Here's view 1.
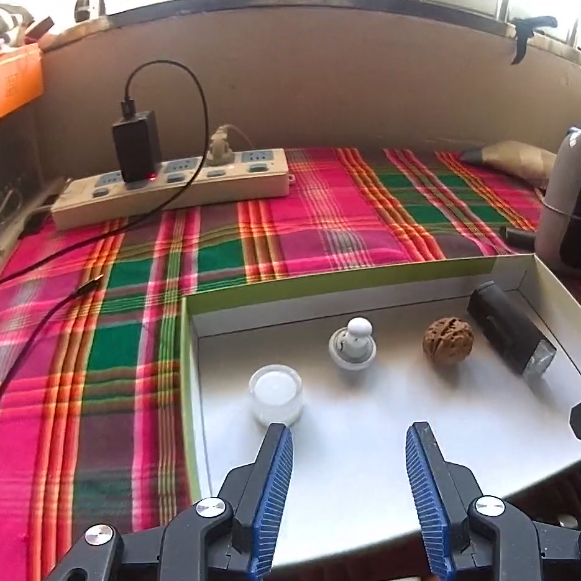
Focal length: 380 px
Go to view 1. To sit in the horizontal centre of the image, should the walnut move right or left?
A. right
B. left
B
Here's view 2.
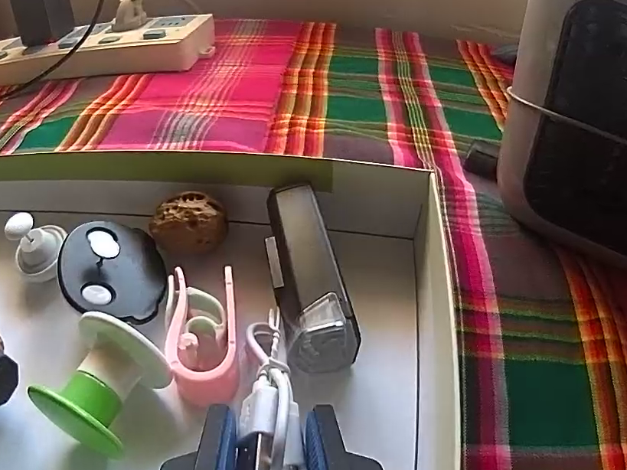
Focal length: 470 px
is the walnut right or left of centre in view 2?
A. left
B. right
A
